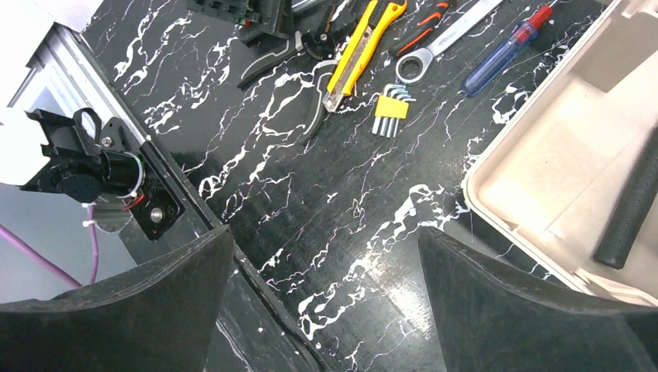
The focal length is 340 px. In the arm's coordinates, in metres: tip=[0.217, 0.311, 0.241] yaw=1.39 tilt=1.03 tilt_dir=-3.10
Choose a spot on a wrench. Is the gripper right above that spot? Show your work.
Wrench: pixel (434, 46)
Where the gripper would land: (397, 229)
Error right in the picture ≈ 0.047 m
Error up in the picture ≈ 0.192 m
Picture right, in the arm's axes = (cos(yaw), sin(yaw)) = (cos(1.39), sin(1.39)) = (0.180, 0.984)
Picture up, in the arm's axes = (-sin(yaw), cos(yaw)) = (-0.984, 0.180)
Move = error right × picture right + error up × picture up = 0.047 × (0.180, 0.984) + 0.192 × (-0.984, 0.180) = (-0.180, 0.081) m
New position = tip + move = (0.217, 0.311) + (-0.180, 0.081) = (0.037, 0.392) m
Distance to move = √((-0.180)² + 0.081²) = 0.197 m
Lined up (within 0.02 m)? 0.197 ≥ 0.02, so no
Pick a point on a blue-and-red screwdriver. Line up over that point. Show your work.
Blue-and-red screwdriver: pixel (504, 50)
Where the gripper would land: (397, 229)
Error right in the picture ≈ 0.112 m
Error up in the picture ≈ 0.171 m
Picture right, in the arm's axes = (cos(yaw), sin(yaw)) = (cos(1.39), sin(1.39)) = (0.180, 0.984)
Picture up, in the arm's axes = (-sin(yaw), cos(yaw)) = (-0.984, 0.180)
Move = error right × picture right + error up × picture up = 0.112 × (0.180, 0.984) + 0.171 × (-0.984, 0.180) = (-0.148, 0.141) m
New position = tip + move = (0.217, 0.311) + (-0.148, 0.141) = (0.069, 0.452) m
Distance to move = √((-0.148)² + 0.141²) = 0.204 m
Lined up before moving (within 0.02 m)? 0.204 ≥ 0.02, so no
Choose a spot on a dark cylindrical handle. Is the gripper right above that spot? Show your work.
Dark cylindrical handle: pixel (632, 209)
Where the gripper would land: (397, 229)
Error right in the picture ≈ 0.200 m
Error up in the picture ≈ 0.015 m
Picture right, in the arm's axes = (cos(yaw), sin(yaw)) = (cos(1.39), sin(1.39)) = (0.180, 0.984)
Picture up, in the arm's axes = (-sin(yaw), cos(yaw)) = (-0.984, 0.180)
Move = error right × picture right + error up × picture up = 0.200 × (0.180, 0.984) + 0.015 × (-0.984, 0.180) = (0.021, 0.200) m
New position = tip + move = (0.217, 0.311) + (0.021, 0.200) = (0.238, 0.511) m
Distance to move = √(0.021² + 0.200²) = 0.201 m
Lined up (within 0.02 m)? 0.201 ≥ 0.02, so no
